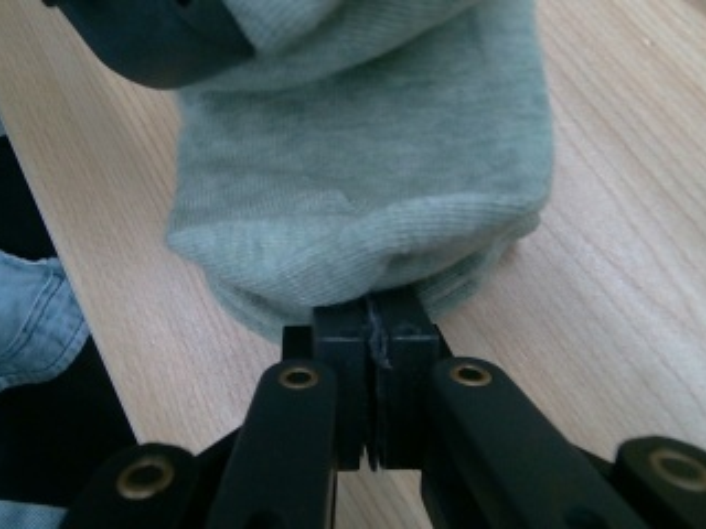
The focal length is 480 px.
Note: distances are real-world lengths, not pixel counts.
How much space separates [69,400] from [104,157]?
0.424ft

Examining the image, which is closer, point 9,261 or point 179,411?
point 179,411

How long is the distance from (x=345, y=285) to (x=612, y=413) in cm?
6.7

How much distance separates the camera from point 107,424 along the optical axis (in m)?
0.202

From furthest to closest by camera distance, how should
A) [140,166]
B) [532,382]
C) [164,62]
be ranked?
1. [140,166]
2. [532,382]
3. [164,62]

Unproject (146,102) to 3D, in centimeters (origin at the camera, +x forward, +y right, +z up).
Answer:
(14.0, -6.2, 4.9)

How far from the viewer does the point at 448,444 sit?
0.062 metres

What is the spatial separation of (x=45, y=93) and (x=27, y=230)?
0.121m

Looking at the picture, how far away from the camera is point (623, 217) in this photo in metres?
0.115

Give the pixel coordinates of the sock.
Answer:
(365, 188)

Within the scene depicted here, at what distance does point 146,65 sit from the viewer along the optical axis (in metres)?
0.064

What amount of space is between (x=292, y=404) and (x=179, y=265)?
0.076m

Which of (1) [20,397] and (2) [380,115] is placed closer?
(2) [380,115]

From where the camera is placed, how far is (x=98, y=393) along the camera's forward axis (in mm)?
213

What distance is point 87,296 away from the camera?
0.124 meters

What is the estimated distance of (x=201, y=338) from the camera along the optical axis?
11.7 centimetres

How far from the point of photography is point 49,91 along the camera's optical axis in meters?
0.145

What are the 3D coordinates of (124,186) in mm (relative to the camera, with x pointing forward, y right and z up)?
(132, -66, 22)
